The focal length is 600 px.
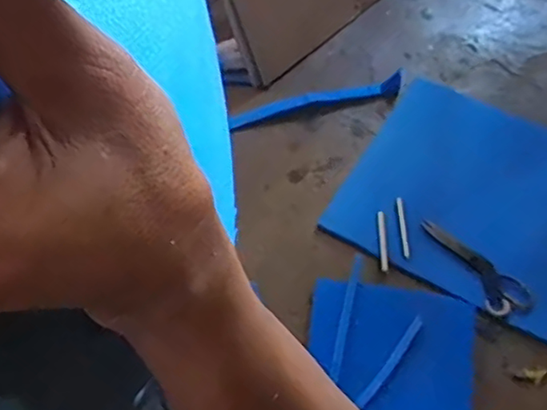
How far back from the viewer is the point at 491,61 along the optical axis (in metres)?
1.34

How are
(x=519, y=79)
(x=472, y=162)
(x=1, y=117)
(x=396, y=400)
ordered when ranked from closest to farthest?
(x=1, y=117)
(x=396, y=400)
(x=472, y=162)
(x=519, y=79)

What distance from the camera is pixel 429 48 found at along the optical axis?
4.523ft

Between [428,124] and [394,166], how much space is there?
0.470ft

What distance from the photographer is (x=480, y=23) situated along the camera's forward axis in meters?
1.42

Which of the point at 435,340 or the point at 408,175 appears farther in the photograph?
the point at 408,175

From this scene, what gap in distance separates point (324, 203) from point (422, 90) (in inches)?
14.11

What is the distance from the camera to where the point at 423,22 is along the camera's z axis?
4.652 ft

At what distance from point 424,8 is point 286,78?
0.40m

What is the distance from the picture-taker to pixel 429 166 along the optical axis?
1162mm

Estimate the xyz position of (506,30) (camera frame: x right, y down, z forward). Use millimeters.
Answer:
(542, -407, 1405)

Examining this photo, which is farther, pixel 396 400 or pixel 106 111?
pixel 396 400

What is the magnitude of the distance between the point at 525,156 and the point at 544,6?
487 mm

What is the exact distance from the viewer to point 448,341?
38.25 inches

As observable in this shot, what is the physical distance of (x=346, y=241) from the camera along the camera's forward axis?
107.6 cm

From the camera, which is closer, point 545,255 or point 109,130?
point 109,130

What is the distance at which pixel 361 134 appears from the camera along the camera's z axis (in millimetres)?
1231

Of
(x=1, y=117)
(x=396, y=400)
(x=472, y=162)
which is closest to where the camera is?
(x=1, y=117)

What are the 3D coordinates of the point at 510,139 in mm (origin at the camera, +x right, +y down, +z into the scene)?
(470, -130, 1199)

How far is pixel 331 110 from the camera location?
1.28 m

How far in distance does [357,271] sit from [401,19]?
2.244ft

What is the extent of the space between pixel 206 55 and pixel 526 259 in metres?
0.75

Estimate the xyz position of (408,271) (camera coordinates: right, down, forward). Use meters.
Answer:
(0.232, 0.114, 1.042)
